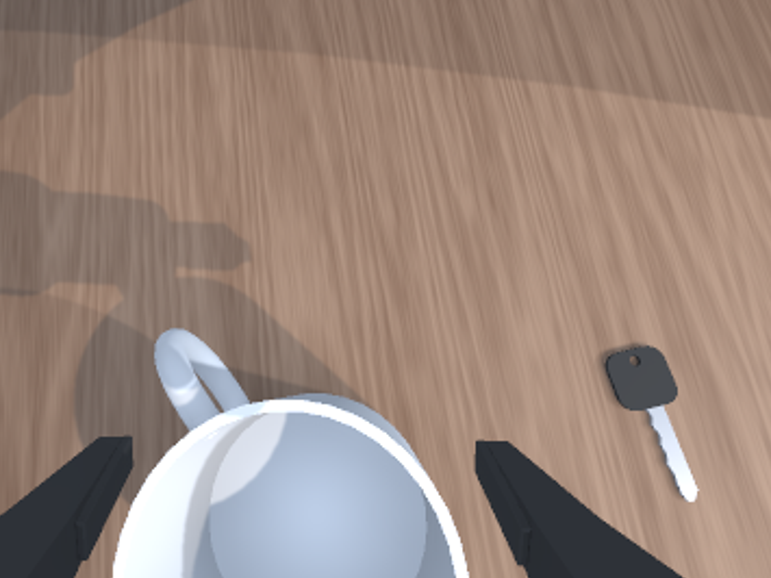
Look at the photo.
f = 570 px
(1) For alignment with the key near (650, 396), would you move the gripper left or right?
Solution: right
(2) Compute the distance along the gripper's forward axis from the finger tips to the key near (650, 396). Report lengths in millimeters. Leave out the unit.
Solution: 101
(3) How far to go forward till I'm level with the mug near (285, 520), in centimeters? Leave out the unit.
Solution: 9.3
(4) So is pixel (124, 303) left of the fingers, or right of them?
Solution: left
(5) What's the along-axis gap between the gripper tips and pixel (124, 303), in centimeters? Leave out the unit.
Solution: 14.2
